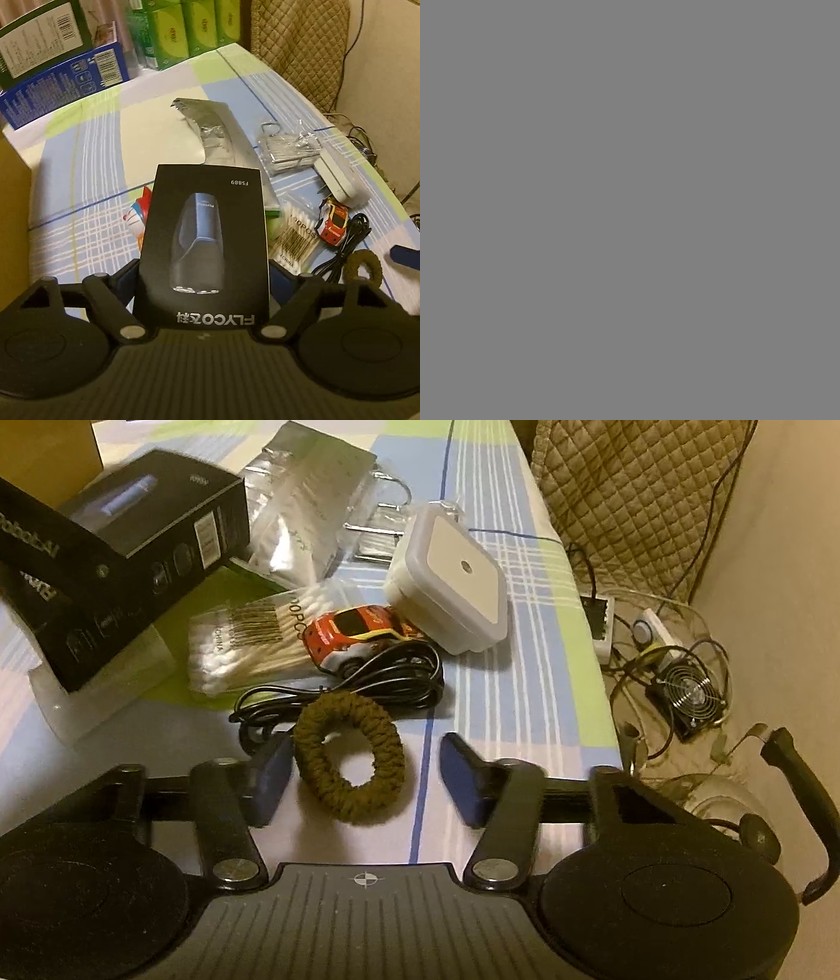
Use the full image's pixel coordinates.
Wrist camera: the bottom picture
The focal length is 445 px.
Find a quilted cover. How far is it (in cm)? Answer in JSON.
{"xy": [632, 433], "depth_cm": 56.4}
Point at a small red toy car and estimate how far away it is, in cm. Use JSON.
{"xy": [357, 629], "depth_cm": 19.8}
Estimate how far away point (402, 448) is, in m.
0.417
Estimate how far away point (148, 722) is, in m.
0.202
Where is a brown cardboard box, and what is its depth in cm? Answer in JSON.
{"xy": [11, 463], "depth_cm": 28.4}
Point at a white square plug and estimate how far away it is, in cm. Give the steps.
Position in the image: (449, 580)
Opposite edges: (400, 538), (502, 640)
Span in pixels = √((502 - 400)² + (640 - 538)²) = 144 px
Actual span ≈ 7.0 cm
Distance from the camera = focal length · actual span / span in pixels = 445 · 7.0 / 144 = 21.6 cm
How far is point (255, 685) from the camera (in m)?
0.208
